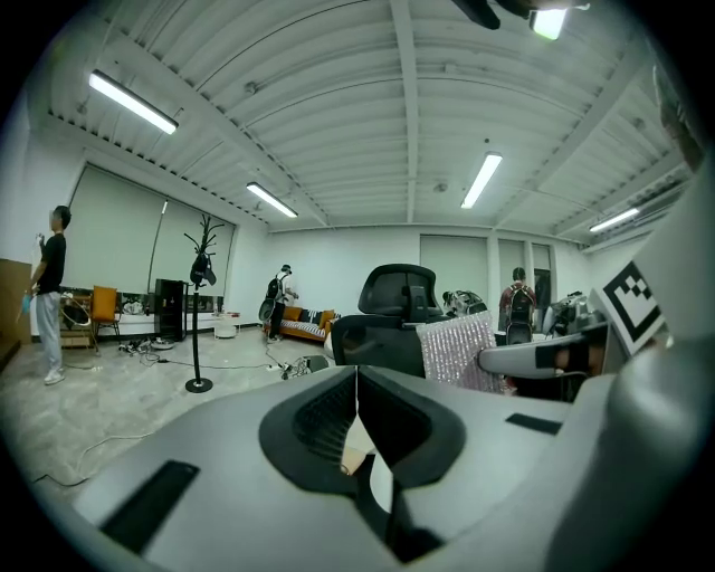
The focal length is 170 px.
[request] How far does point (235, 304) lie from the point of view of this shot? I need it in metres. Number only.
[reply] 3.47
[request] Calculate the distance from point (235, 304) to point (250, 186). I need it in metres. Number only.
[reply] 2.77
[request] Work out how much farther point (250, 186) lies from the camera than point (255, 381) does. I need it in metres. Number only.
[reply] 0.36
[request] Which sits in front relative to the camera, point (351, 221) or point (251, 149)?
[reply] point (251, 149)
